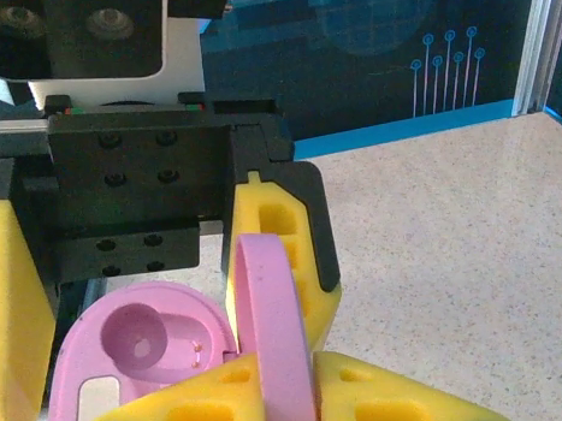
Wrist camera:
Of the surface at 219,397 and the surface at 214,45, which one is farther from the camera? The surface at 214,45.
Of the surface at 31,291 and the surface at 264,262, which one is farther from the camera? The surface at 31,291.
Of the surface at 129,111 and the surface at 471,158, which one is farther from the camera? The surface at 471,158.
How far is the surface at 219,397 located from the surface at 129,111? 9.9 cm.
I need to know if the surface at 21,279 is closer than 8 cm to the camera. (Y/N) N.
